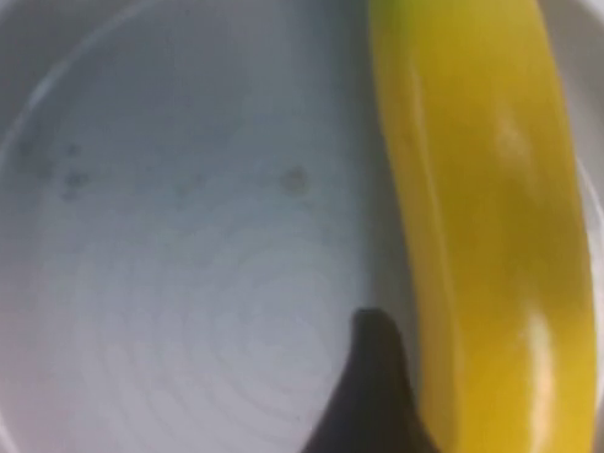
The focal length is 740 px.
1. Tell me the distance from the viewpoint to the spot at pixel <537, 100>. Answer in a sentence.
The z-distance from the camera to the spot at pixel <537, 100> is 13.3 cm.
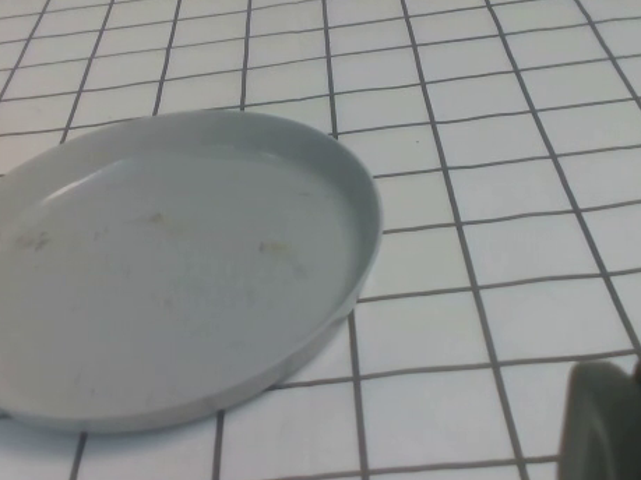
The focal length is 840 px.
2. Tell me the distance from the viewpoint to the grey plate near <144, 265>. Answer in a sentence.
The z-distance from the camera to the grey plate near <144, 265> is 36.1 cm.
